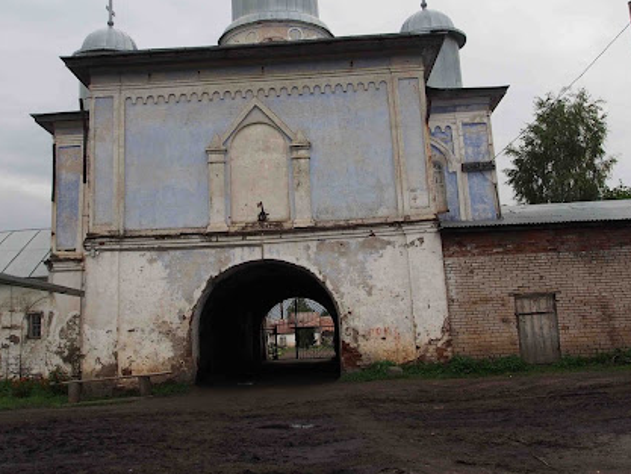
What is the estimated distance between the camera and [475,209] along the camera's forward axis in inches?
799

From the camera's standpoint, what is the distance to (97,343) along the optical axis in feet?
49.4

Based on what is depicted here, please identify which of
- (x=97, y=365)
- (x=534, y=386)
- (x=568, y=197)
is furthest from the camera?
(x=568, y=197)

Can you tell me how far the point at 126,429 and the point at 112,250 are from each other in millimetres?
6253

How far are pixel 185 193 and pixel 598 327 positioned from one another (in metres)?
9.41

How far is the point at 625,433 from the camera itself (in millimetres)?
7955

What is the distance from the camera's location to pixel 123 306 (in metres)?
15.2

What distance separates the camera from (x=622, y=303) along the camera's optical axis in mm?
15070

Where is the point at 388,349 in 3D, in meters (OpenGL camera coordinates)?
(1.52, -2.34, -14.87)

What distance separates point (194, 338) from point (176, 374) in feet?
2.79

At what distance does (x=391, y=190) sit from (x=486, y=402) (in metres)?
5.80

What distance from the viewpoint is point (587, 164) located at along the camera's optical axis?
31.5 meters

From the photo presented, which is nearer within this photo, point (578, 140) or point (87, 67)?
point (87, 67)

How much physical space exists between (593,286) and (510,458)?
9109 millimetres

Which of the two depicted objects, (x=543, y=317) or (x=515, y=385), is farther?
(x=543, y=317)

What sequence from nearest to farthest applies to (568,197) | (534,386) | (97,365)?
(534,386)
(97,365)
(568,197)

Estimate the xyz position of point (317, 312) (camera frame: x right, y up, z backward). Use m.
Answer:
(0.11, -6.68, -62.45)

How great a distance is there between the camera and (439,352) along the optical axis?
48.6ft

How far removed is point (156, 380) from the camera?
14938 mm

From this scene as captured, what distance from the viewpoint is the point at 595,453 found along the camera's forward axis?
23.4 ft

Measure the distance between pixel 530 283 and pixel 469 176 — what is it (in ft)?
19.7

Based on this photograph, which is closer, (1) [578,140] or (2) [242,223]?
(2) [242,223]

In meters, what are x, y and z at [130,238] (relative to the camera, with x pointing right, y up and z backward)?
(-4.10, -0.03, -15.36)
